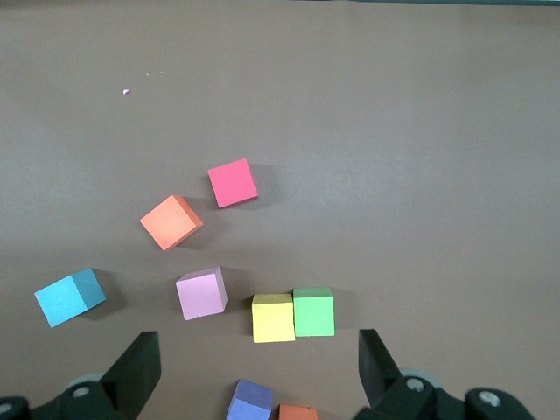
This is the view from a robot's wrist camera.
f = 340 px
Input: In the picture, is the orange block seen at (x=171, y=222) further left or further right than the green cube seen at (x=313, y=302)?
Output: left
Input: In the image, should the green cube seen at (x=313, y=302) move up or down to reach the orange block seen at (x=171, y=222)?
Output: up
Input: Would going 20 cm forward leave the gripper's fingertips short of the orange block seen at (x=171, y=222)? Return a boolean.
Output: true
